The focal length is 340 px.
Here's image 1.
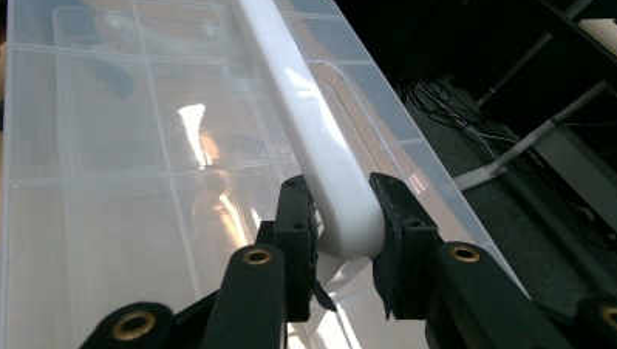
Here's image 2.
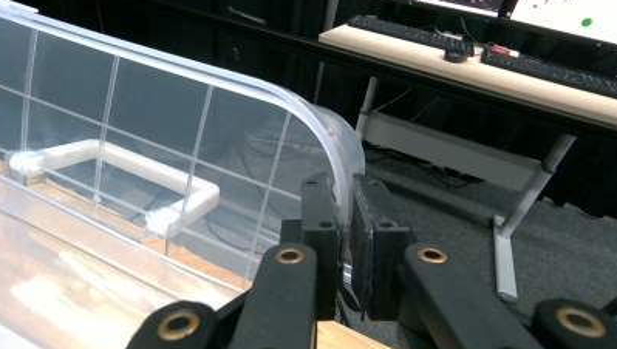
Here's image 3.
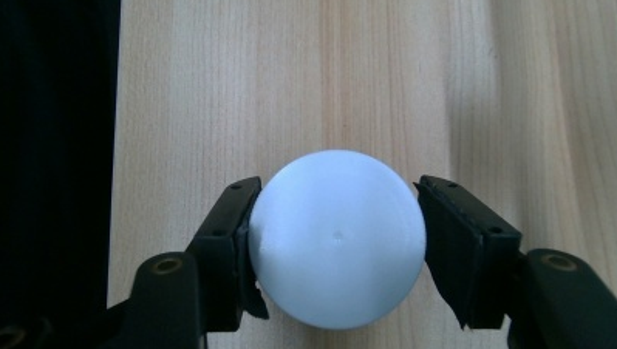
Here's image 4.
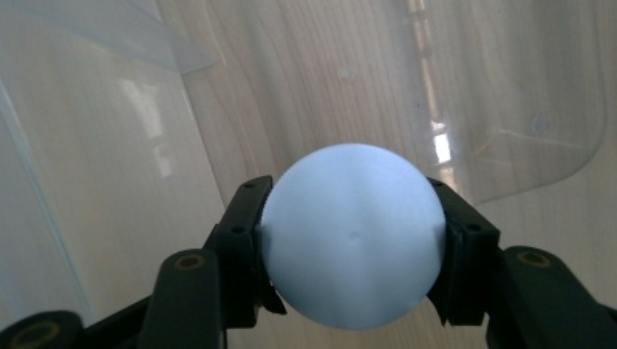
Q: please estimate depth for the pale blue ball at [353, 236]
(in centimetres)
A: roughly 7.6 cm
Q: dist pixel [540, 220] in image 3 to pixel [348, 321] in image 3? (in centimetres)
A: roughly 9.8 cm
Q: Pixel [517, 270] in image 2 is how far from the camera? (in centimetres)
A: roughly 138.8 cm
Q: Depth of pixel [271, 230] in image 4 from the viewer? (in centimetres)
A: roughly 7.8 cm
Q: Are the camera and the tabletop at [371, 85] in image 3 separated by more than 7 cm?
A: yes
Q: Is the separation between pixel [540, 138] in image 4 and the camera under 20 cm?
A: yes
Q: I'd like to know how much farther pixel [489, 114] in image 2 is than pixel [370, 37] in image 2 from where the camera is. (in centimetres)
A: roughly 55.1 cm
